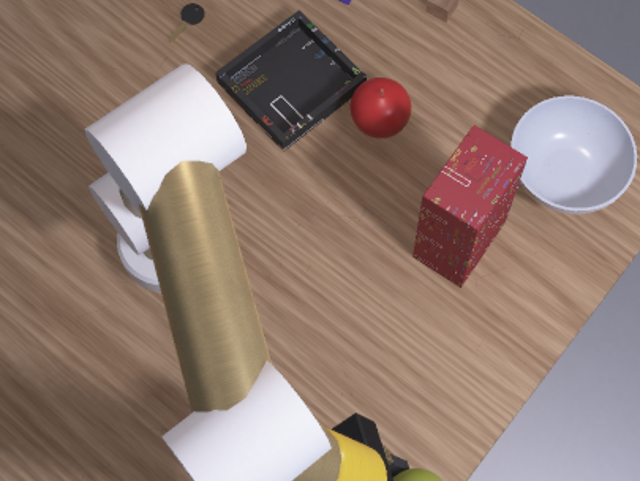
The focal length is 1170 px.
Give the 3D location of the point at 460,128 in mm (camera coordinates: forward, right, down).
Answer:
(1317, 159, -126)

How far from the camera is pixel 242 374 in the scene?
0.822 meters

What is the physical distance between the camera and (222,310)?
827 millimetres

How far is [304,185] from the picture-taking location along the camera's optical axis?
1295 mm

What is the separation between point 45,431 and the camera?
1.205 m

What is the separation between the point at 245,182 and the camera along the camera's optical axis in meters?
1.298

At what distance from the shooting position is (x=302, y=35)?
136.0 centimetres

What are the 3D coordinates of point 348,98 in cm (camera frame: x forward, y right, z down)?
(132.7, 3.2, -16.1)

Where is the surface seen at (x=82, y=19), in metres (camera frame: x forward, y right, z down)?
(1.375, -0.278, -0.259)

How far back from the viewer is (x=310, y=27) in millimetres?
1339

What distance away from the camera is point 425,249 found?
1.217 meters

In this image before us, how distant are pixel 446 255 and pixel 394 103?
7.22 inches

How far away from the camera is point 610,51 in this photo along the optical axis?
6.749 ft
